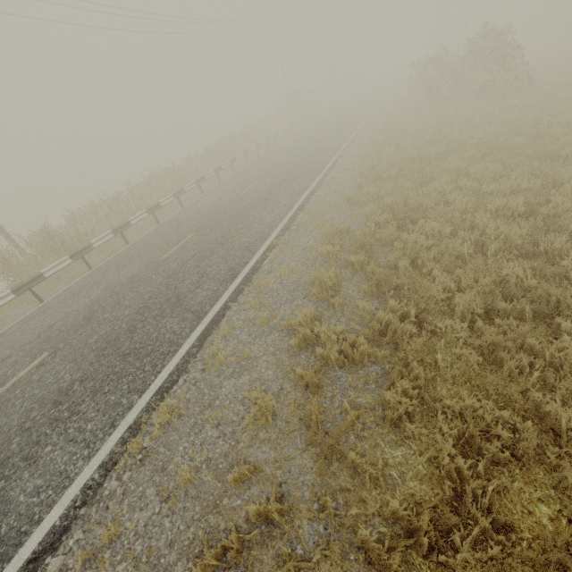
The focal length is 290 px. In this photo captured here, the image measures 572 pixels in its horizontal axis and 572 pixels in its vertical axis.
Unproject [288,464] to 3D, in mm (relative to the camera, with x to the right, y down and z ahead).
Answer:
(27, 2186, 3506)

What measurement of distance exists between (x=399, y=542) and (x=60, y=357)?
23.4 ft

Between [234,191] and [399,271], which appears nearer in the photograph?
[399,271]

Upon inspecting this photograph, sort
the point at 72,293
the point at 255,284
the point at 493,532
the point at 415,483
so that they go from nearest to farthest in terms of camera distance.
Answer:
the point at 493,532 < the point at 415,483 < the point at 255,284 < the point at 72,293

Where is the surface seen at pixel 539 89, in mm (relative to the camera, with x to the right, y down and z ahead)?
(12465, -9651, 14070)

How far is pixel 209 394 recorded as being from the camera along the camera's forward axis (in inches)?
185

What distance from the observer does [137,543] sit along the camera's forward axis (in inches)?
128

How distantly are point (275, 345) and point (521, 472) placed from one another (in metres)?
3.57

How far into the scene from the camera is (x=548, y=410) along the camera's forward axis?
127 inches

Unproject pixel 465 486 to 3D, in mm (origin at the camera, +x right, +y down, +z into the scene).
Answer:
(1894, 2121, 3023)

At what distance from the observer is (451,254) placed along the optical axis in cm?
569

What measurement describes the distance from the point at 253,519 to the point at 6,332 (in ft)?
31.3

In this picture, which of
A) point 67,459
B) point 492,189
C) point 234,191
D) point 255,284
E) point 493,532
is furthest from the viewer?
point 234,191

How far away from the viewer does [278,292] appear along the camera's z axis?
6.59m

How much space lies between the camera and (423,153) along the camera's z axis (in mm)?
10523

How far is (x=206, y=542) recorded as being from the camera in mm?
2939

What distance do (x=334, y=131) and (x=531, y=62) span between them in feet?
53.6

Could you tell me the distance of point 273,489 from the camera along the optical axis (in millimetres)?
3326

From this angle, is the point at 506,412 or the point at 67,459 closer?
the point at 506,412

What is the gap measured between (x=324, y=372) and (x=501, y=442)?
2.23 metres

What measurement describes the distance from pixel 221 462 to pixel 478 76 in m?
21.7

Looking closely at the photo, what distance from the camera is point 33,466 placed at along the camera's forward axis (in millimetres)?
4223

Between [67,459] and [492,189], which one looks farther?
[492,189]
